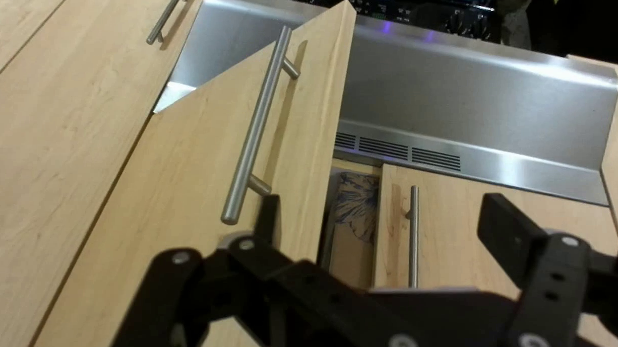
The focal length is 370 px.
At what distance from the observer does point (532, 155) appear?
621 millimetres

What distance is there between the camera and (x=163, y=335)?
79 mm

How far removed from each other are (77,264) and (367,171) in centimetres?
42.5

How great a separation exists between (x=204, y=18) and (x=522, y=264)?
54.8 centimetres

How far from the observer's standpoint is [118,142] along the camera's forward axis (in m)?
0.56

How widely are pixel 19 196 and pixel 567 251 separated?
60.0cm

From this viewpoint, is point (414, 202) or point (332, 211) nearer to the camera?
point (414, 202)

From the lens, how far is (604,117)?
1.878 feet

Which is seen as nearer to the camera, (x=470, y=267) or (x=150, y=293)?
(x=150, y=293)

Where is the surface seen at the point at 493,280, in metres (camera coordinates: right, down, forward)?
(0.256, 0.149, 0.511)

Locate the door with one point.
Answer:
[190,152]

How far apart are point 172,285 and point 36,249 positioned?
483 millimetres

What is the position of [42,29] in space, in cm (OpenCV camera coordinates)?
(-46.7, -25.3, 65.4)

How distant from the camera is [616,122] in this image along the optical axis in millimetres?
686

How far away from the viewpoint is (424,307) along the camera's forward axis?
90 mm

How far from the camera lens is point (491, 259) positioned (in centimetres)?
52.7

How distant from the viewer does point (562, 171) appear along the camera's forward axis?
61.8 cm
